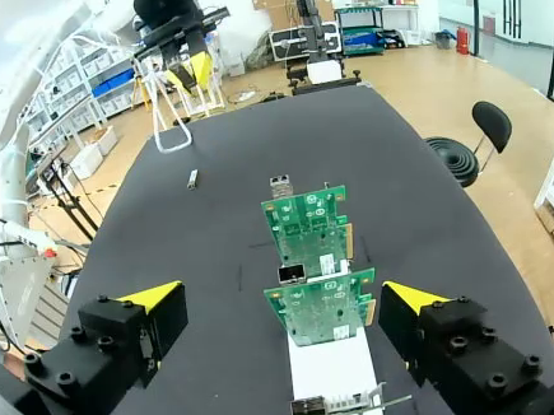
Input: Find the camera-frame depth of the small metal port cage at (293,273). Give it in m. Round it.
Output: 0.15 meters.
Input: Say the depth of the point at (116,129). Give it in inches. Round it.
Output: 134 inches.
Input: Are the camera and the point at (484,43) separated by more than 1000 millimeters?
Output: Yes.
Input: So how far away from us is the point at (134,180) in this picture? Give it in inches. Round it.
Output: 23 inches.
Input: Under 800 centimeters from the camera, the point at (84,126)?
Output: Yes.
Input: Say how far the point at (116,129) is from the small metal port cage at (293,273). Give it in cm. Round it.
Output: 424 centimeters.
